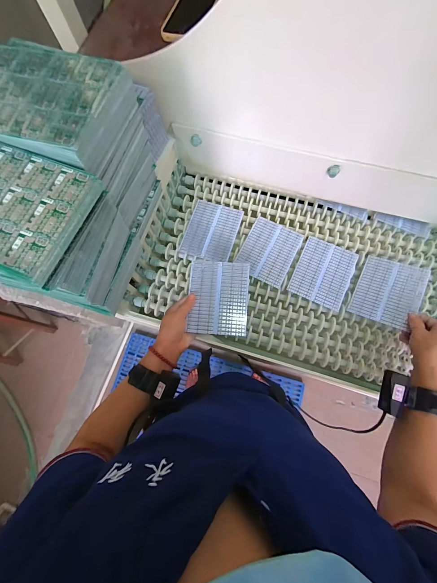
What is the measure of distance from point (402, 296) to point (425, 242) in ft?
0.539

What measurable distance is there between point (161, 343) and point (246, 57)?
1.764 ft

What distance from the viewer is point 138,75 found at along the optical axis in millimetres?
436

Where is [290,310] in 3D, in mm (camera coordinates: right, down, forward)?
(159, 41, 549)

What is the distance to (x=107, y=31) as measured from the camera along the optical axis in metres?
0.478

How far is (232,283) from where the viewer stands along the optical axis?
50.9 cm

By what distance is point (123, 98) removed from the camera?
332 millimetres

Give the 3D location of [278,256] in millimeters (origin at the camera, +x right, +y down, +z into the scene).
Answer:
(140, -81, 580)

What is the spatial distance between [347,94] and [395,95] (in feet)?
0.291

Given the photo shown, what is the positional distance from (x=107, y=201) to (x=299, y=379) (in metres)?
1.280

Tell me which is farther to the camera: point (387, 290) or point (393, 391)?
point (387, 290)

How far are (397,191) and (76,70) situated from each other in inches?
24.62

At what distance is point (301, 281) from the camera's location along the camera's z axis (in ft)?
1.846

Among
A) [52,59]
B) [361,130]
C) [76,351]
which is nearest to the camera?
[52,59]

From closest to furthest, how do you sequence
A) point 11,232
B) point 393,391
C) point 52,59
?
point 11,232
point 52,59
point 393,391

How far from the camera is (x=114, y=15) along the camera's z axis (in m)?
0.485

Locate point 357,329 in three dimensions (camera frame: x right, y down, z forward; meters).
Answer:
(0.297, 0.080, 0.534)

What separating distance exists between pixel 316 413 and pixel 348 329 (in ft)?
3.092

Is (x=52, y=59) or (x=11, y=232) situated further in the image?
(x=52, y=59)

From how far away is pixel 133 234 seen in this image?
0.448m

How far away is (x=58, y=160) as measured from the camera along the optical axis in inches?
11.99

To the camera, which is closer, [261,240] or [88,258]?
[88,258]

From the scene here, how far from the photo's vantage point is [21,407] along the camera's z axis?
4.254ft
